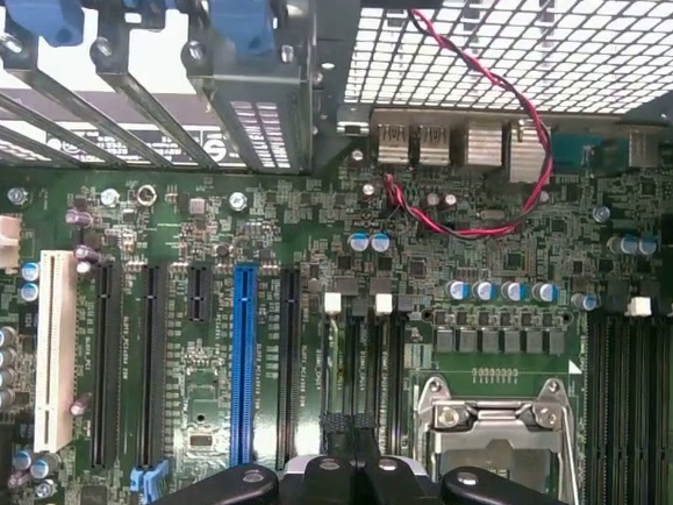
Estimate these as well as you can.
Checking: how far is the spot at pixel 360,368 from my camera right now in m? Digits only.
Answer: 0.210
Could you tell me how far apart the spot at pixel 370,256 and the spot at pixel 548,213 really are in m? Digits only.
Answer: 0.087
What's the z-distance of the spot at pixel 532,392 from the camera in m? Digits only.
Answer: 0.215
